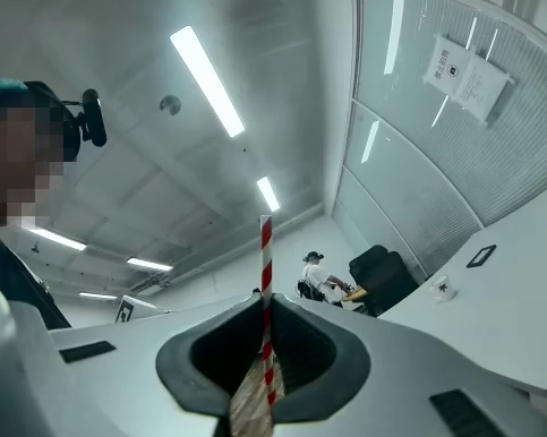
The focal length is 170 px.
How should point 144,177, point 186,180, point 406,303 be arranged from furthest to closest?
1. point 186,180
2. point 144,177
3. point 406,303

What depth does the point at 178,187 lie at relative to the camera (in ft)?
10.247

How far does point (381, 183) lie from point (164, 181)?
353.8 centimetres

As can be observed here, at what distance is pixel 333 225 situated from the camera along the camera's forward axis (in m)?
4.581

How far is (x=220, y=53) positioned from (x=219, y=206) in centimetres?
318.7

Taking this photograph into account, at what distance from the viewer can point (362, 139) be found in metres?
1.730

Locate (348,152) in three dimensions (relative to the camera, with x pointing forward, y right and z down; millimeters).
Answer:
(2177, 1047, -912)

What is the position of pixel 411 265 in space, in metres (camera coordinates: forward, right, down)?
(1.919, 1.850, 0.646)

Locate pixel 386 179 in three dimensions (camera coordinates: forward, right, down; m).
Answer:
(1.705, 1.279, -0.427)

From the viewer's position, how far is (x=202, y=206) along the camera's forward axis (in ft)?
12.635

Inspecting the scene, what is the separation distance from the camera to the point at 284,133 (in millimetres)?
2957

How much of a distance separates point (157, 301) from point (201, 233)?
2973mm

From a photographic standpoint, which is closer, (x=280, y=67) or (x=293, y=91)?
(x=280, y=67)

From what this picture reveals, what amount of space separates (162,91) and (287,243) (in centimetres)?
428.3

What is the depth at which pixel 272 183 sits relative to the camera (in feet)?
13.479

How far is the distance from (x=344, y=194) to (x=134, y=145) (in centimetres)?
369.5

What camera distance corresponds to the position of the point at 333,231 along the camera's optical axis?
451.6 centimetres

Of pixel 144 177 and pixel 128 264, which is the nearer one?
pixel 144 177

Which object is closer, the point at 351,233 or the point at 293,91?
the point at 293,91

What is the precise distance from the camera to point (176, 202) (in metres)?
3.394

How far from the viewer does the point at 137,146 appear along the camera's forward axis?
2117 mm

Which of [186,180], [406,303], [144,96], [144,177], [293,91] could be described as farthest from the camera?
[186,180]

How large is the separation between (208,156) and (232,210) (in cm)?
177.2
